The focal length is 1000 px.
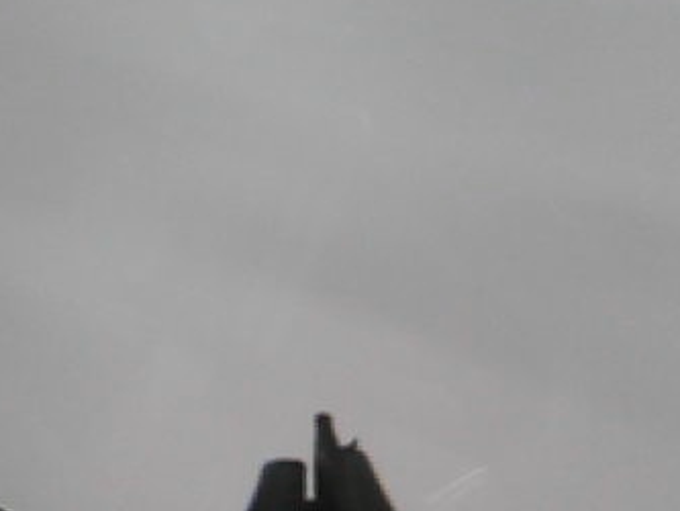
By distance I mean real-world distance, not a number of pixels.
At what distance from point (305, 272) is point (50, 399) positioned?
13.1 centimetres

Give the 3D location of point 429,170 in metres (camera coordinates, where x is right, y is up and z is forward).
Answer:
(0.030, 0.028, 0.333)

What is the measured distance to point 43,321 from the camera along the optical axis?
0.40 m

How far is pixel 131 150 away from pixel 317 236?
0.08 m

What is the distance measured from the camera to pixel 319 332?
0.36 meters

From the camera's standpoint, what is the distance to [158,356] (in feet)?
1.27

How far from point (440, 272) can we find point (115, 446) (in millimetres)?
158

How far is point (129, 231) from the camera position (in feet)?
1.24

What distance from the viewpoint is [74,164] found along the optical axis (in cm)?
37.8

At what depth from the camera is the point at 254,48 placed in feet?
1.12

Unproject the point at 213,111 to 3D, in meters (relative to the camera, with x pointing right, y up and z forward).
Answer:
(-0.045, 0.051, 0.354)

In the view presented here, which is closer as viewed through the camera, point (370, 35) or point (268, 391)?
point (370, 35)

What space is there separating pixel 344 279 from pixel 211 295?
5.4 centimetres

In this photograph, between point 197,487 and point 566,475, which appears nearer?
point 566,475

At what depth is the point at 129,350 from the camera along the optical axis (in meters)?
0.39

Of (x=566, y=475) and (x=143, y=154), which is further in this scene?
(x=143, y=154)

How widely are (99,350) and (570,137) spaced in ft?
0.66

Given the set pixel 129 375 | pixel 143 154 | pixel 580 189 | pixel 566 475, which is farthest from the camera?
pixel 129 375

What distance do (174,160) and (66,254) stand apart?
0.06m

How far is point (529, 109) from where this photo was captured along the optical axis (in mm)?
318

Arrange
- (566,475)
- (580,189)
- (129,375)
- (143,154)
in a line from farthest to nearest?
(129,375) → (143,154) → (566,475) → (580,189)

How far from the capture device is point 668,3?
298mm

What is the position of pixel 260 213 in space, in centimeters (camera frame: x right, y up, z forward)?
(-2.8, 1.5, 35.8)
